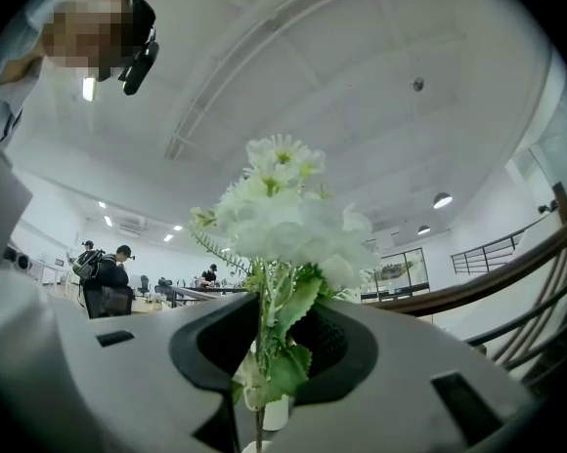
Operator: What's the distance from my viewpoint to the spot at (399, 266) in meters?
Robot: 6.04 m.
Operator: Could you estimate how far the spot at (227, 118) is from the camera in meters?
Robot: 2.09 m.
Operator: Work out how far the spot at (223, 158) is from the camera's viewpoint. Give it in meters.
Robot: 2.94 m.
